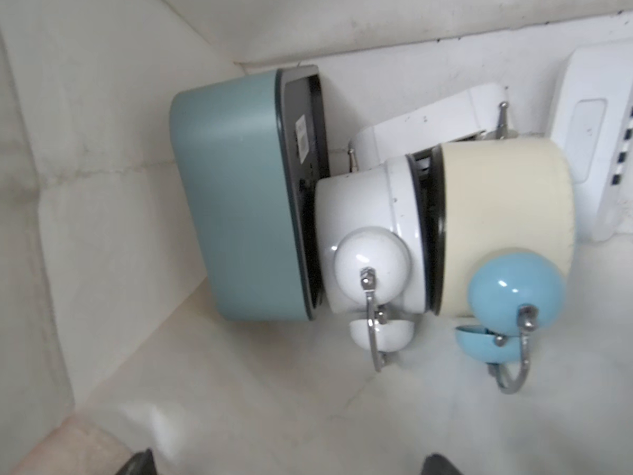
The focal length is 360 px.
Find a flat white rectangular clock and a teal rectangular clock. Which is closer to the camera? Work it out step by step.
Flat white rectangular clock: at (601, 132), depth ≈ 17.3 cm
Teal rectangular clock: at (228, 193), depth ≈ 13.6 cm
Depths: 13.6 < 17.3
Closer: teal rectangular clock
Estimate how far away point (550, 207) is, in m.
0.143
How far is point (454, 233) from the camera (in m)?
0.154
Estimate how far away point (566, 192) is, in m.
0.143
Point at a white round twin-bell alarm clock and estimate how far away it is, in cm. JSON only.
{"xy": [365, 198], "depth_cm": 17.5}
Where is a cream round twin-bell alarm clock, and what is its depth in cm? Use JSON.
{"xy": [503, 203], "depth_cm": 14.7}
